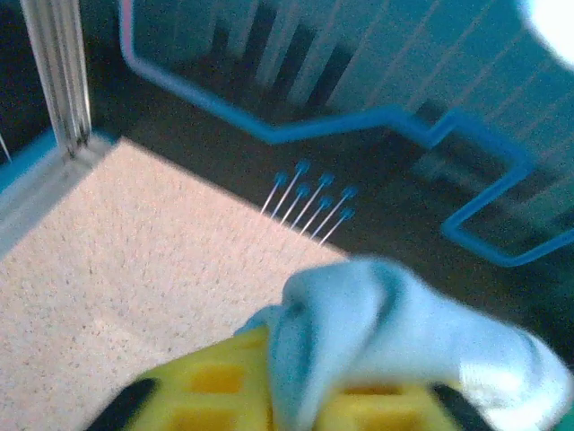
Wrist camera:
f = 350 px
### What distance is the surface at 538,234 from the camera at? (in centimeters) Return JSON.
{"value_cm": 43.7}

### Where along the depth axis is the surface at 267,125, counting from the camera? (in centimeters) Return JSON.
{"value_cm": 44.2}

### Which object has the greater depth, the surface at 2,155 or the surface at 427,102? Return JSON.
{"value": "surface at 2,155"}

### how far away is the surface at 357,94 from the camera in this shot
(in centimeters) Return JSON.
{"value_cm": 37.7}

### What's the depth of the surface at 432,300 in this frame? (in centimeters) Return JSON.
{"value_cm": 8.3}

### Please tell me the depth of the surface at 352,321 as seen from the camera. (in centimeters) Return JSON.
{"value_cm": 7.3}

